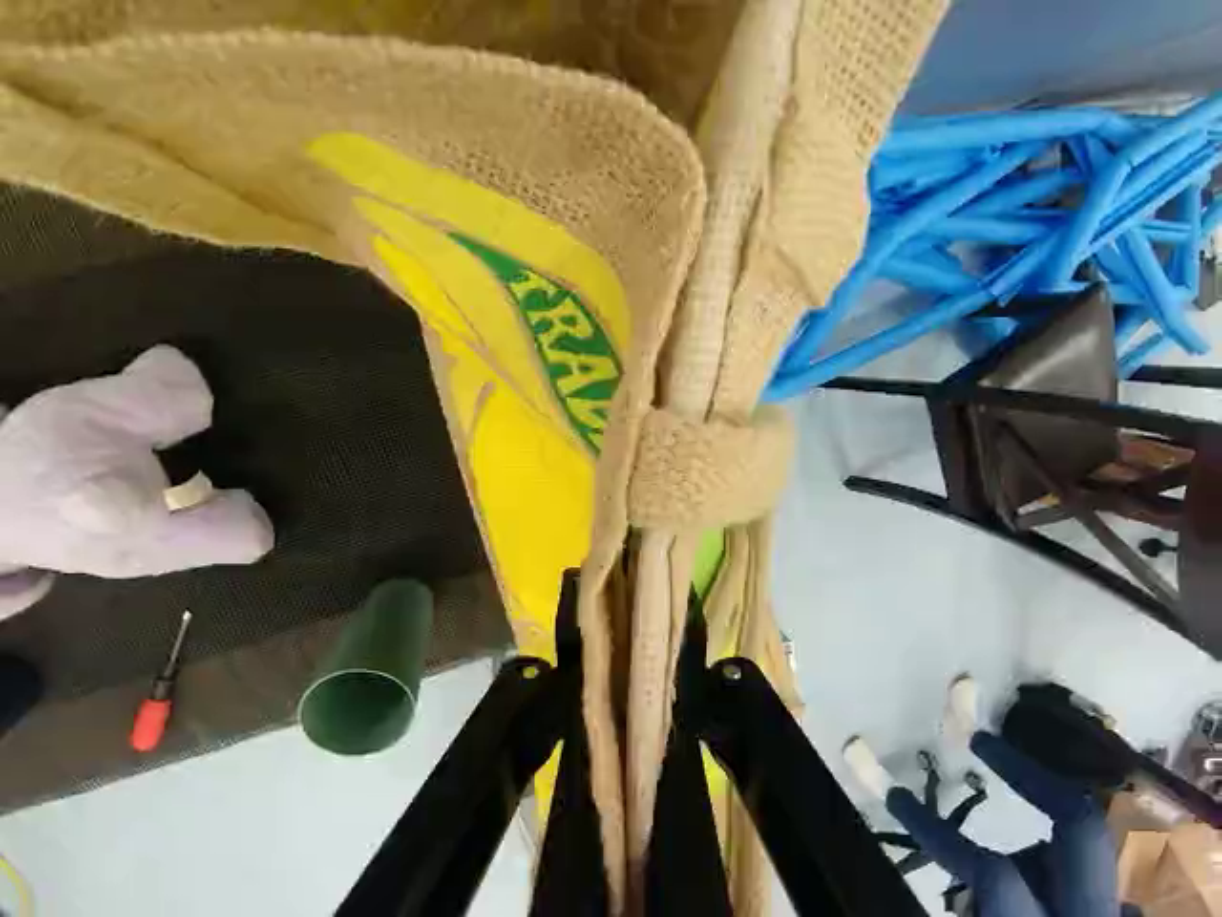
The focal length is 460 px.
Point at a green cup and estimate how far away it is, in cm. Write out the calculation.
Position in the image: (358, 705)
Edges: (336, 644), (418, 694)
Apparent size = √((418 - 336)² + (694 - 644)²) = 96 px
True size ≈ 8.6 cm
Depth = focal length · true size / apparent size = 460 · 8.6 / 96 = 41.2 cm
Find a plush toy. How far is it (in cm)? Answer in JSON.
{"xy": [107, 440], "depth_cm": 33.2}
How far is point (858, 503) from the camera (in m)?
1.440
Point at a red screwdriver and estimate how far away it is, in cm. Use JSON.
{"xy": [155, 711], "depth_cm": 47.4}
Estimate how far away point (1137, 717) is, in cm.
214.8
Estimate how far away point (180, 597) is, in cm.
47.1
